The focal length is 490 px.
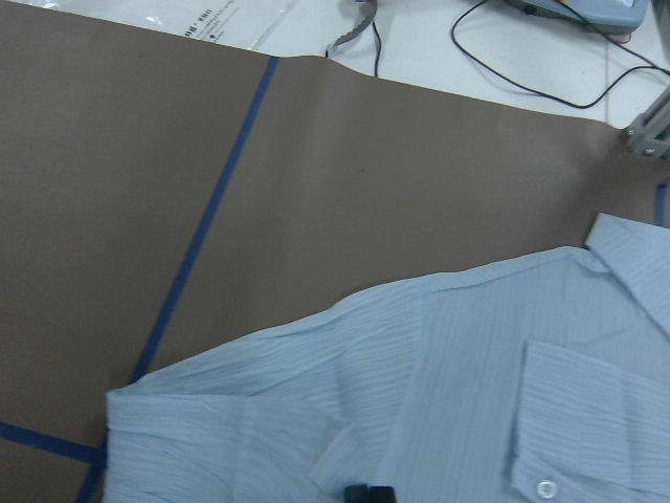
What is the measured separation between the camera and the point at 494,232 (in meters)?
0.435

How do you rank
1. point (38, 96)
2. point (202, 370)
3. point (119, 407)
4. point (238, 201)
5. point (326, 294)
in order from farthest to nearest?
1. point (38, 96)
2. point (238, 201)
3. point (326, 294)
4. point (202, 370)
5. point (119, 407)

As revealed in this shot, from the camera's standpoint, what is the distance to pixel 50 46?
50.0 centimetres

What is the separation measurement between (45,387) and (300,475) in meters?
0.198

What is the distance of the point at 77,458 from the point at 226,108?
12.83 inches

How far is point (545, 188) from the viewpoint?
458 mm

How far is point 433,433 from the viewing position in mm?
358

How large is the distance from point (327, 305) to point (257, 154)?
16.2 centimetres

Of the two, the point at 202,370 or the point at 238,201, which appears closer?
the point at 202,370

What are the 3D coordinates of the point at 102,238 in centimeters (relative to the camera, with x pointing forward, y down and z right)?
(41.1, -1.4, -19.7)

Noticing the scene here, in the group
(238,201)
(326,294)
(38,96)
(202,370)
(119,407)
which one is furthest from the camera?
(38,96)

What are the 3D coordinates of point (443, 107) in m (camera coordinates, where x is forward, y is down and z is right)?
(0.494, -0.149, 0.109)

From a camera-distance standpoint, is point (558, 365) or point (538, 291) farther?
point (538, 291)

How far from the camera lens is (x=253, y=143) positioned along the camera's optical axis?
462mm

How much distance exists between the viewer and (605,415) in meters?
0.369

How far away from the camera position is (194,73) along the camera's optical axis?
1.622 ft

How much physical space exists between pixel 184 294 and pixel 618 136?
0.442 metres

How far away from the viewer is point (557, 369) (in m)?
0.382

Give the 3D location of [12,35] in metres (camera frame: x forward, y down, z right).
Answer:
(0.505, -0.229, -0.338)

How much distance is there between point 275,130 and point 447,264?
8.15 inches

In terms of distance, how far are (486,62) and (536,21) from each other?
122 mm

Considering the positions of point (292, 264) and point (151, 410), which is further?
point (292, 264)

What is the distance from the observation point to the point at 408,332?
0.389 m
